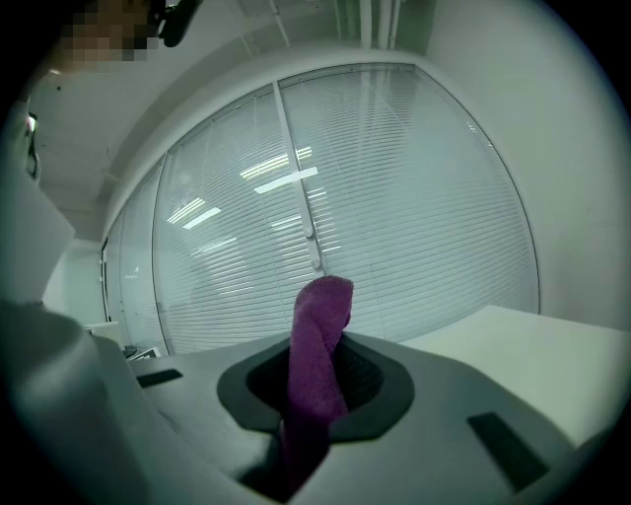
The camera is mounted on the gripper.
Query: Q: distance between the purple cloth located at x=318, y=345 and the spot at pixel x=407, y=210? [inches] A rough figure will do.
Result: 22
Query: From this vantage point, how far off is the purple cloth located at x=318, y=345? [inches] A rough figure will do.
Result: 3
Query: What's the range from the camera to the spot at pixel x=348, y=343? [inches] A rough figure will do.
Result: 3
Query: What's the camera depth reading for the spot at pixel x=407, y=210? [inches] A rough figure will do.
Result: 19
Query: dist the spot at pixel x=348, y=343 to the spot at pixel x=315, y=257? [inches] A rough figure will do.
Result: 17
